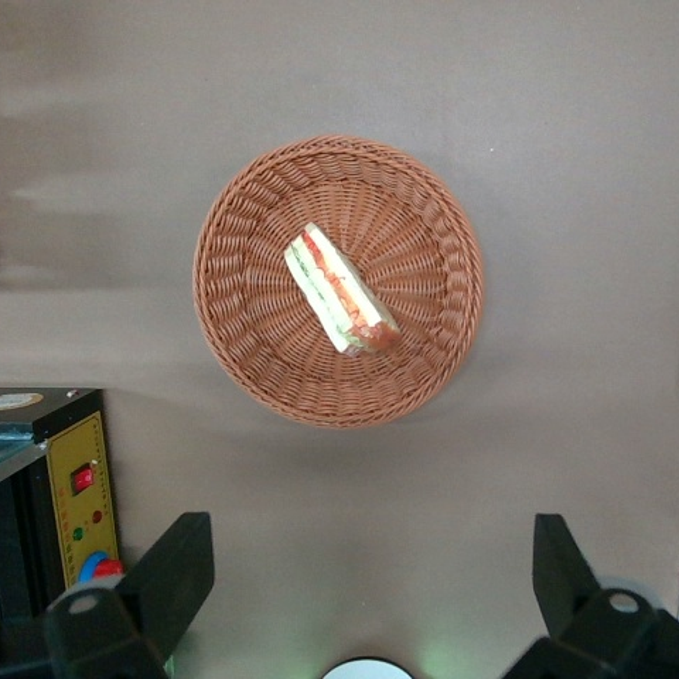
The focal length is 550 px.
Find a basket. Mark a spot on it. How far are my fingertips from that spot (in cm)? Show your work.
Where the fingertips would meet: pixel (377, 522), depth ≈ 16.3 cm
Basket: pixel (436, 227), depth ≈ 56.5 cm
Ahead = object depth - fingertip depth = 56.5 - 16.3 = 40.2 cm
Right of the fingertips ≈ 3.1 cm
Down from the fingertips ≈ -17.6 cm
Total distance = √(ahead² + right² + down²) = √(40.2² + 3.1² + (-17.6)²) = 44.0 cm
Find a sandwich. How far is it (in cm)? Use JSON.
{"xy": [337, 289], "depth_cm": 51.1}
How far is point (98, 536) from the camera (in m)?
0.619
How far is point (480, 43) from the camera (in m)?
0.555
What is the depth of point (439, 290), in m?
0.590
